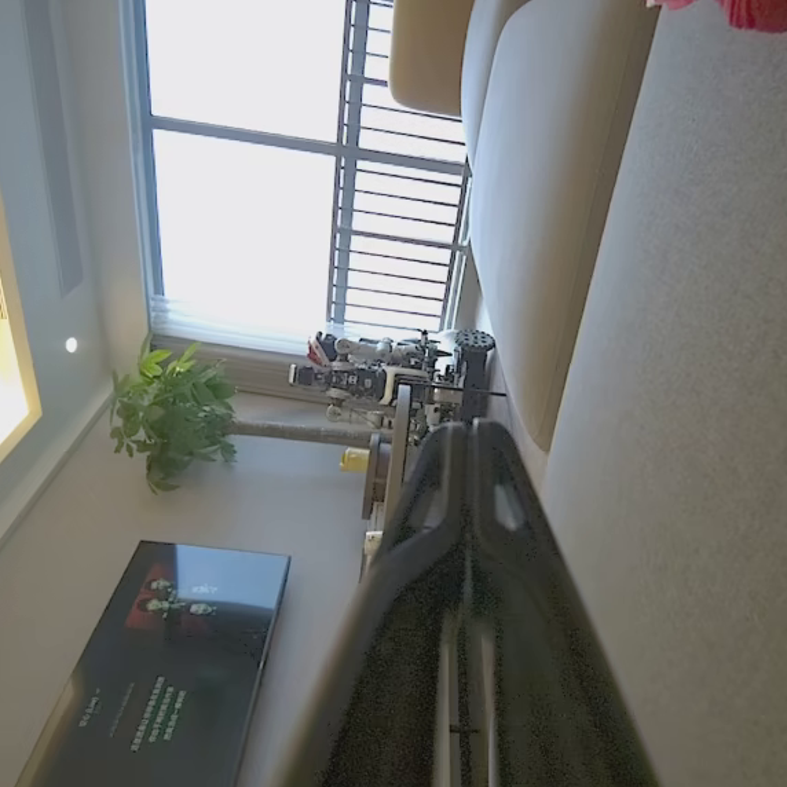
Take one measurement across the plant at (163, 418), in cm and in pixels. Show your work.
Physical span ≈ 67.9 cm
Endpoints: (110, 418), (233, 418)
Span in the image = 233 - 110 = 123 px
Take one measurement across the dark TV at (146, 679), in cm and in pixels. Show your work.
Physical span ≈ 75.4 cm
Endpoints: (78, 663), (254, 706)
Span in the image = √((254 - 78)² + (706 - 663)²) = 181 px
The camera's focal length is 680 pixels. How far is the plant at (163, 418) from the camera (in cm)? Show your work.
Distance = focal length · physical span / span in the image = 680 · 67.9 / 123 = 375.4 cm
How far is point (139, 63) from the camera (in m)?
3.844
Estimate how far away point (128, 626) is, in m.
2.916
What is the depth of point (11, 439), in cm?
345.1
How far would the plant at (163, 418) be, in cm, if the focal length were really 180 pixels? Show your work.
Distance = focal length · physical span / span in the image = 180 · 67.9 / 123 = 99.4 cm
